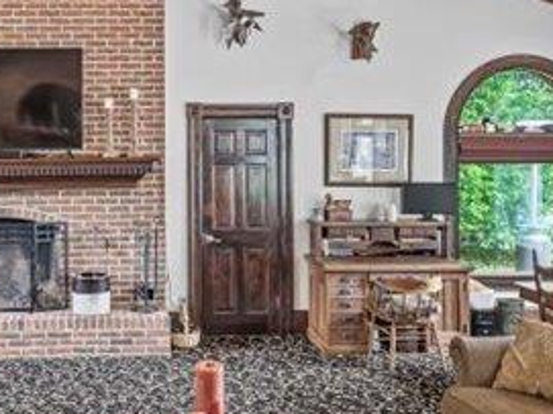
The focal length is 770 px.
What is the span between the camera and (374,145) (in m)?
7.48

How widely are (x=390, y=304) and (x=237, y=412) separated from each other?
1.77 metres

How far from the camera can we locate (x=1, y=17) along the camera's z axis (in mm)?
6447

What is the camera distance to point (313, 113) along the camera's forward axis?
7335 mm

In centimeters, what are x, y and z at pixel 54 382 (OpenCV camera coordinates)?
(-164, 130, 546)

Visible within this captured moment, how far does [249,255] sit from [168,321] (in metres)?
1.13

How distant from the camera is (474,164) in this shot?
7.83 m

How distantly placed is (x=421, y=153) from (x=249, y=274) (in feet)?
6.51

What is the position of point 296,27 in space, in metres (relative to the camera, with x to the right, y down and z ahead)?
(0.16, -1.67, 7.30)

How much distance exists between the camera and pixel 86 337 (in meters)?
6.27

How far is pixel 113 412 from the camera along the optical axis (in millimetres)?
4860

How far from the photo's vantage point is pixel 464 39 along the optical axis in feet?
25.2

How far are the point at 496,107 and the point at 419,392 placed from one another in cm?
337

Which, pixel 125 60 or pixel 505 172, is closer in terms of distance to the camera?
pixel 125 60

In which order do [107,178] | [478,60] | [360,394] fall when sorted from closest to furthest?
[360,394], [107,178], [478,60]

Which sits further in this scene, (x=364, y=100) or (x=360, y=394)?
(x=364, y=100)

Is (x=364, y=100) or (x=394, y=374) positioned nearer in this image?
(x=394, y=374)

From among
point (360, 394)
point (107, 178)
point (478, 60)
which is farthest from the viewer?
point (478, 60)

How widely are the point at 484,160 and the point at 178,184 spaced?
2.96m

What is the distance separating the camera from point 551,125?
26.2 ft

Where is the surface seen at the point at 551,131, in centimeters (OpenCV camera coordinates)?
(256, -72, 797)

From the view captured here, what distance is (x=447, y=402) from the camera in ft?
14.0

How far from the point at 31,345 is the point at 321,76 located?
3.60m
